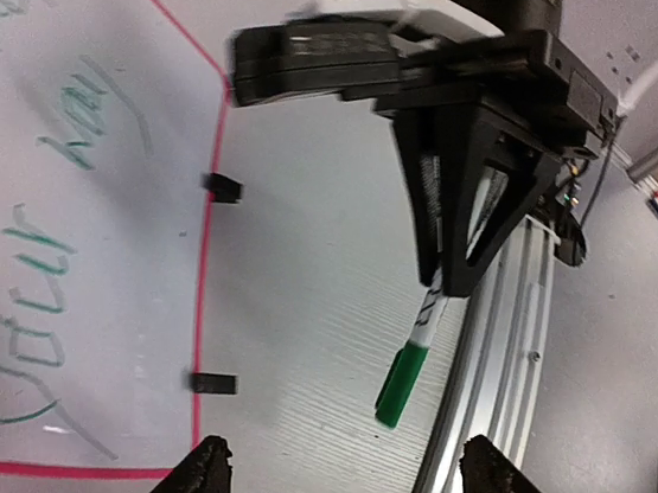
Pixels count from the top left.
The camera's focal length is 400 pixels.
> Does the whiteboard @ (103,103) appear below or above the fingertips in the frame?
Above.
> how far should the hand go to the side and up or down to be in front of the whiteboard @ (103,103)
Left by 156 millimeters and up by 80 millimeters.
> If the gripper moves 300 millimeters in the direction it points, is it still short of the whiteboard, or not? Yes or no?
No.
